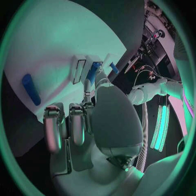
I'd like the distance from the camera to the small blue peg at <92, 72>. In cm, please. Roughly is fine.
12 centimeters.
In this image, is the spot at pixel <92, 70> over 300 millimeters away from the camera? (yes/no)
No.
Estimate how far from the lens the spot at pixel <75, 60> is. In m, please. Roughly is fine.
0.09 meters.
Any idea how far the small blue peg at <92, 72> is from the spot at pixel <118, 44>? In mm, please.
133 millimeters.
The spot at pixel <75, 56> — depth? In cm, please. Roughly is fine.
9 centimeters.
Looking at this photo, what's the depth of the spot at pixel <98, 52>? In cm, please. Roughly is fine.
12 centimeters.
